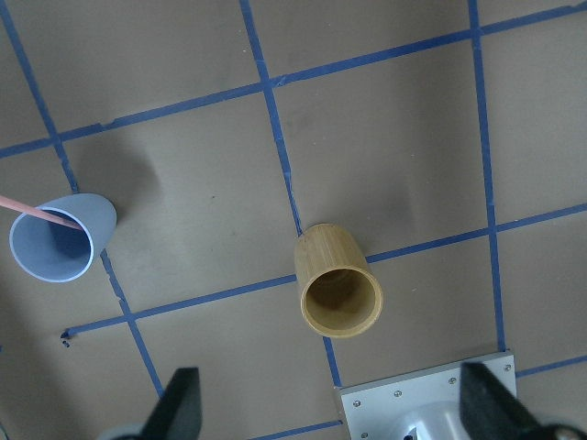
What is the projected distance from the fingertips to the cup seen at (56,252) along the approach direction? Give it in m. 0.297
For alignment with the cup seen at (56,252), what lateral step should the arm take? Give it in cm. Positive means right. -26.9
